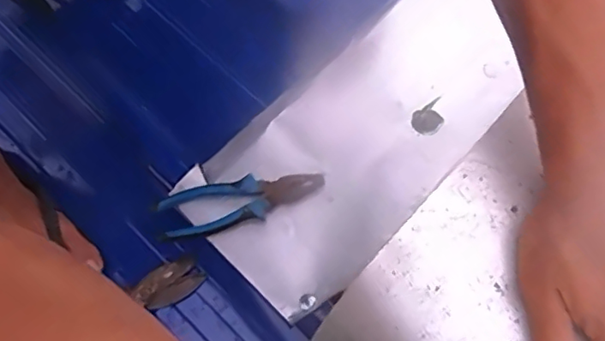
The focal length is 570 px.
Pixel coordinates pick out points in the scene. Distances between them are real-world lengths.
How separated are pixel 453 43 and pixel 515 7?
1.360 feet

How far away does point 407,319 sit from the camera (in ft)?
1.10

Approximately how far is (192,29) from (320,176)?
0.876 feet

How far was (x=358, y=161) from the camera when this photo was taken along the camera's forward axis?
2.156ft

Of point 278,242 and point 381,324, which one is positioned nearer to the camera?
point 381,324

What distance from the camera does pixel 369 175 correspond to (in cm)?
64.9

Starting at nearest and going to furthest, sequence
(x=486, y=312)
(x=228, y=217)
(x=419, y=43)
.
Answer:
1. (x=486, y=312)
2. (x=228, y=217)
3. (x=419, y=43)

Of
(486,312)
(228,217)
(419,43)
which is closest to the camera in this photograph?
(486,312)

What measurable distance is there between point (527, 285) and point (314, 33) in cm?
49.4

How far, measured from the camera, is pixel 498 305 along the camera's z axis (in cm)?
32.7

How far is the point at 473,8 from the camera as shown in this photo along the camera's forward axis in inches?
27.16

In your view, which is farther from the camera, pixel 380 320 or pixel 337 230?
pixel 337 230

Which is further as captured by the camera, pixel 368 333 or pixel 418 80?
pixel 418 80

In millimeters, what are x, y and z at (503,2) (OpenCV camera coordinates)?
(105, -88, 296)

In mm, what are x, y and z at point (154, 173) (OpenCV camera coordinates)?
(-182, 4, 695)

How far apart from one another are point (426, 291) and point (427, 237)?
0.03 metres

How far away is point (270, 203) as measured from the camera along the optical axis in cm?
64.0

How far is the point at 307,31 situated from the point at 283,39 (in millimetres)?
33

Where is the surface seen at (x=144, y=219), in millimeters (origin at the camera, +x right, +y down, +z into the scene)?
(-185, 58, 661)

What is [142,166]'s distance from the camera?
27.39 inches

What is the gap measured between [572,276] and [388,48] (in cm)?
46.6

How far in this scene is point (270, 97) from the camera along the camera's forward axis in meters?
0.72

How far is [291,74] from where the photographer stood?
2.368ft
